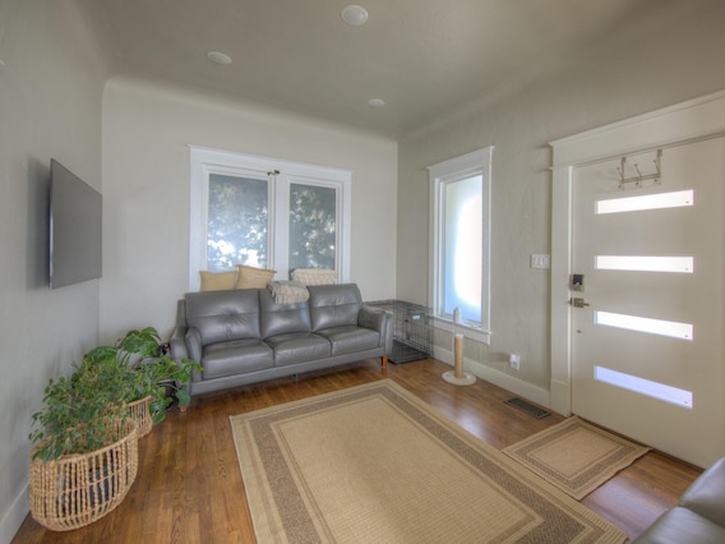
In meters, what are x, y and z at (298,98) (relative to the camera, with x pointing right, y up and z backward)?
(-0.66, 1.80, -3.45)

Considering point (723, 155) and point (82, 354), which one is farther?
point (82, 354)

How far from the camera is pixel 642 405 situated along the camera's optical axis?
2.18 metres

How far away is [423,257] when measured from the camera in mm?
4333

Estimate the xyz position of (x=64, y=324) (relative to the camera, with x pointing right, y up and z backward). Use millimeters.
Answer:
(-2000, -357, -2319)

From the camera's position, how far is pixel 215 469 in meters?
2.07

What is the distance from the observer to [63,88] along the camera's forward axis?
223 centimetres

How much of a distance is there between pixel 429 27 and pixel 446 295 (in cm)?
274

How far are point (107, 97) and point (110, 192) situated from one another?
0.89m

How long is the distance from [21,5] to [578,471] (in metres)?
3.89

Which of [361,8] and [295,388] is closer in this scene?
[361,8]

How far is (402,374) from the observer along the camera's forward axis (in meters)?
3.56

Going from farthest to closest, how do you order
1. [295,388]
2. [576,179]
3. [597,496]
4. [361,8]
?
[295,388], [576,179], [361,8], [597,496]

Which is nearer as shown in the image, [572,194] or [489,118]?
[572,194]

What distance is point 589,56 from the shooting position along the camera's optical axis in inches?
95.3

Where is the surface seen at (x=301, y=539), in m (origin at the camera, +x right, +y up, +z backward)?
(-0.28, -1.24, -1.53)

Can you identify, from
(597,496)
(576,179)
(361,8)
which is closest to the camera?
(597,496)

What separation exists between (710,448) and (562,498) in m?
1.08

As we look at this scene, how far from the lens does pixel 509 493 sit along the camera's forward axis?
1754 mm

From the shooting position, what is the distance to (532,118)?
2.87 metres

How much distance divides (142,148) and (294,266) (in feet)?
6.37

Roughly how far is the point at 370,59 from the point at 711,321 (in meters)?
3.01

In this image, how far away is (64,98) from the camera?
2.27 m
